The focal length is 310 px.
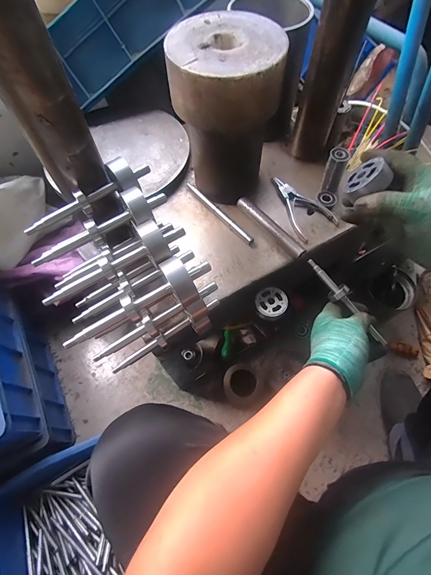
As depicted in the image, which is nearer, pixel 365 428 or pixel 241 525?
pixel 241 525

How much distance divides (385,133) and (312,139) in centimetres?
19.4

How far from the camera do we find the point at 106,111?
59.6 cm

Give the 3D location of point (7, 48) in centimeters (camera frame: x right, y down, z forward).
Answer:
(-16.6, -19.1, 24.5)

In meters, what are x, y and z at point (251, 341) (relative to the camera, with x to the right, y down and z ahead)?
(0.101, 0.149, 0.851)

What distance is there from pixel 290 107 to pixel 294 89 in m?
0.030

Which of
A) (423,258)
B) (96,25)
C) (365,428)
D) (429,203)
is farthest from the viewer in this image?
(365,428)

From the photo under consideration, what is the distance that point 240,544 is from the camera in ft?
0.818

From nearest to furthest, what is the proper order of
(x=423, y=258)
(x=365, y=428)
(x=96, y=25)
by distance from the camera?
(x=423, y=258), (x=96, y=25), (x=365, y=428)

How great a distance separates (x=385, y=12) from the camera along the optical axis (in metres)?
1.191

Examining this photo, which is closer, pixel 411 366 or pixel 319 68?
pixel 319 68

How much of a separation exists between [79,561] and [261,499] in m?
0.613

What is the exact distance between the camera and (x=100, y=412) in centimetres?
80.4

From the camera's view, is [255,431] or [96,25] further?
[96,25]

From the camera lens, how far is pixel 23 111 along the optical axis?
0.960 ft

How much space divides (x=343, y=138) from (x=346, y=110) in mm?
229

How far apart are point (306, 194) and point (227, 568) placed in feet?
1.686

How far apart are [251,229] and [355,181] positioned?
0.623ft

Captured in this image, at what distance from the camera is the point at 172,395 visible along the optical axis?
817 millimetres

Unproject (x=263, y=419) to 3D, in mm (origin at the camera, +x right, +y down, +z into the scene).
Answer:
(49, 136, 316)

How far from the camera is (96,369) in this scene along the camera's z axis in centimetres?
84.5

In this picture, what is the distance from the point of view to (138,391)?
0.821 m

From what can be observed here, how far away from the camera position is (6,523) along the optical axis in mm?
608
